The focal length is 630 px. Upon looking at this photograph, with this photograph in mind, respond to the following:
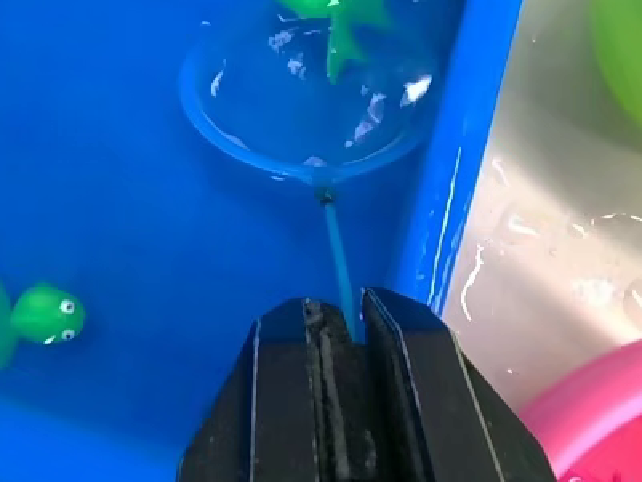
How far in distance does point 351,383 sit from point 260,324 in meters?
0.014

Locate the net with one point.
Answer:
(311, 100)

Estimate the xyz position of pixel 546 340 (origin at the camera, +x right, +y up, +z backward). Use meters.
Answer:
(0.069, -0.030, -0.191)

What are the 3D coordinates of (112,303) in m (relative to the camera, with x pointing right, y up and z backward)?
(-0.059, -0.018, -0.176)

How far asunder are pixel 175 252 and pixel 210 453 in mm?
124

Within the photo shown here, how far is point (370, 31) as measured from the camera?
0.609ft

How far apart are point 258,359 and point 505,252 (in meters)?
0.144

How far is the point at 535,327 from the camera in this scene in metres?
0.192

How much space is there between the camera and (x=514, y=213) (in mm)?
199

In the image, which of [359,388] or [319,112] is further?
[319,112]

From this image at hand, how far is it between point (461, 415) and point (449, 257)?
0.049m

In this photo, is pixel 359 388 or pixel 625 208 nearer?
pixel 359 388

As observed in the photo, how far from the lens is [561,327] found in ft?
0.628

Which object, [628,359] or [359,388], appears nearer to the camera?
[359,388]

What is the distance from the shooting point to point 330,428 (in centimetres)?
6.3

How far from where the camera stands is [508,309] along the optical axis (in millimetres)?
194

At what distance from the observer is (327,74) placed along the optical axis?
181 mm

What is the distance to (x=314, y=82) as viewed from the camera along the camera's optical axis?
0.594 ft
